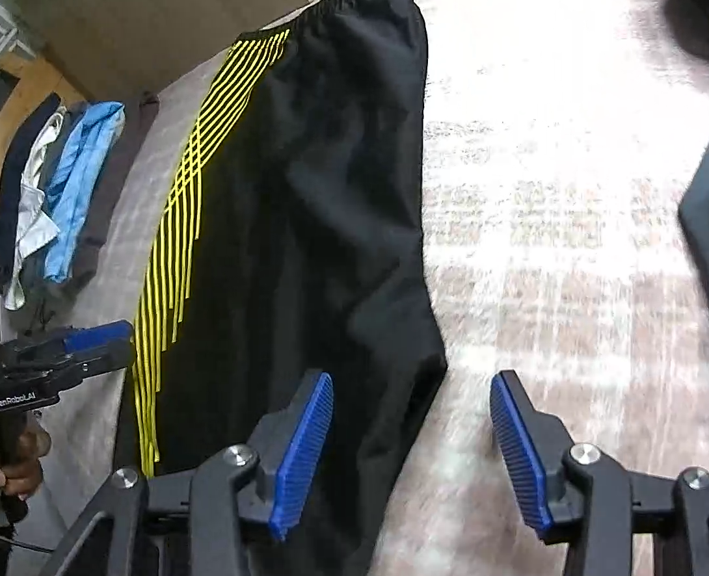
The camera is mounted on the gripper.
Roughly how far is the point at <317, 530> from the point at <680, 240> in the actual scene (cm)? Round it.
20 centimeters

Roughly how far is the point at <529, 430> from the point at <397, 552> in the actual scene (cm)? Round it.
11 centimeters

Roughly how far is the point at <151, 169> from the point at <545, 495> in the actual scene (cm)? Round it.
49 centimeters

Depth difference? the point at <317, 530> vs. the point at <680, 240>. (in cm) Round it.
3 centimeters

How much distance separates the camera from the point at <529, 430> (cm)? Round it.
9 centimeters

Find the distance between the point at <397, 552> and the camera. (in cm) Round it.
15 centimeters

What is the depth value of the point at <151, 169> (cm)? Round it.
42 centimeters

